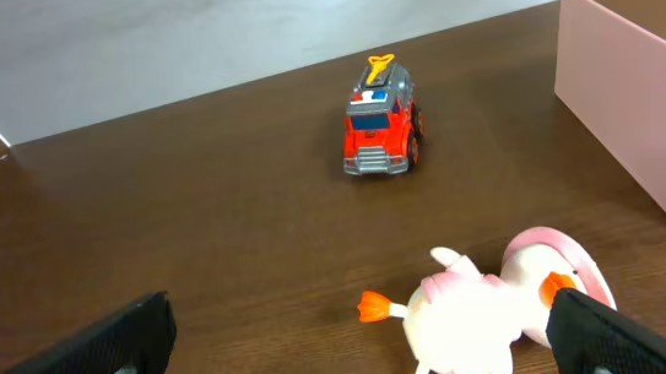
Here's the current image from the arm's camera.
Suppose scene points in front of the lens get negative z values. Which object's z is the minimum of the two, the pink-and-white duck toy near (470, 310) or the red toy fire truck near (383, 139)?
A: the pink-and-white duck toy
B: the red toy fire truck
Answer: B
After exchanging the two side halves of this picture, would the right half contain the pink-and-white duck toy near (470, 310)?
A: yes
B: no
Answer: B
